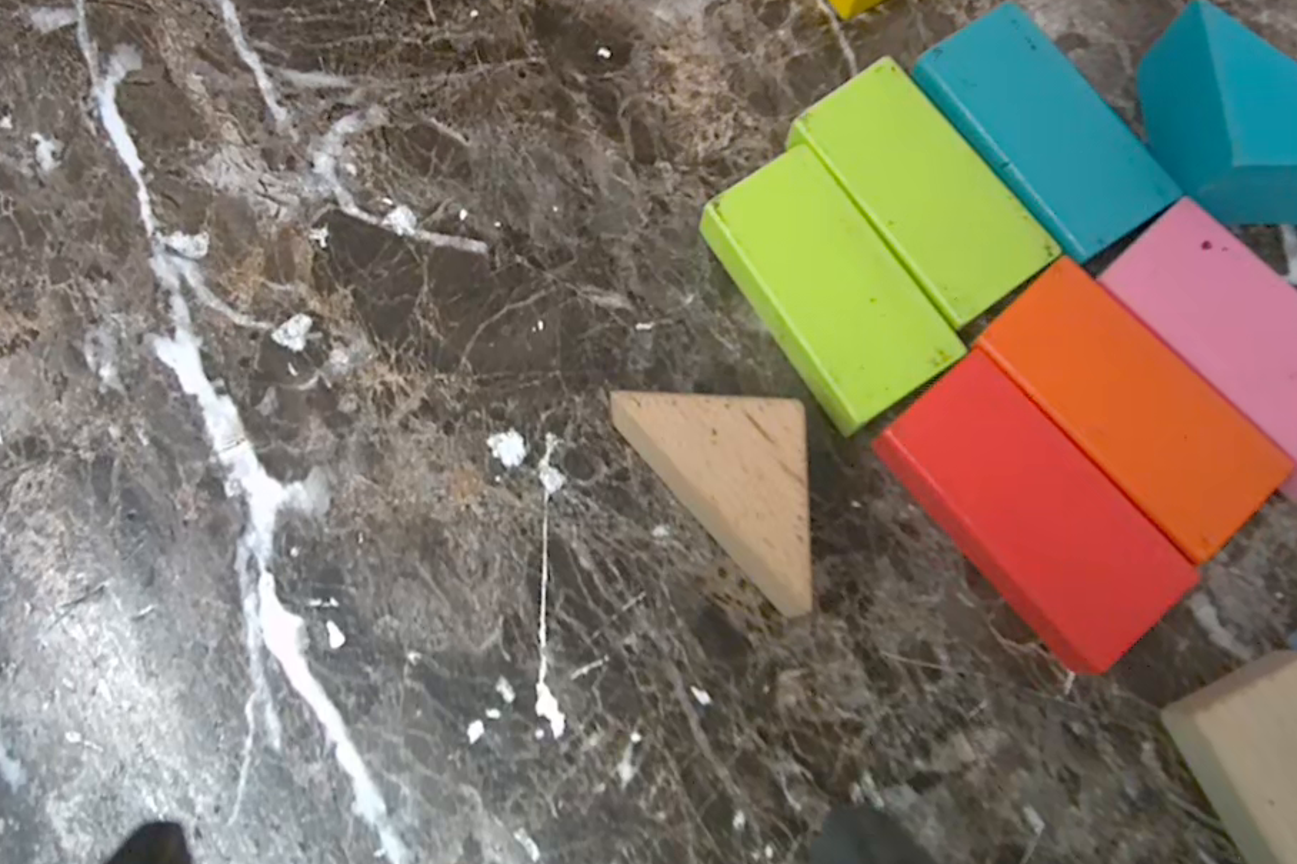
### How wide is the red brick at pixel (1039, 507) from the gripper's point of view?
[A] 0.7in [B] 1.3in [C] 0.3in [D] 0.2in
[B] 1.3in

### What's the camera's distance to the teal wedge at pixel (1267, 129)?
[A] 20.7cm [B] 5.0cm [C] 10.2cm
[A] 20.7cm

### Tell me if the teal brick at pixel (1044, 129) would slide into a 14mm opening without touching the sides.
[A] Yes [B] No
[B] No

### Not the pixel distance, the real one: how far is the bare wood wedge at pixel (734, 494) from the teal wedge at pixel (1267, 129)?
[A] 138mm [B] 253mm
[A] 138mm

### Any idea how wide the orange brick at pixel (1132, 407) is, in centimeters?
2.9cm

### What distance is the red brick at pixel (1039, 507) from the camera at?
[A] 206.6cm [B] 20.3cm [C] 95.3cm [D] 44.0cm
[B] 20.3cm

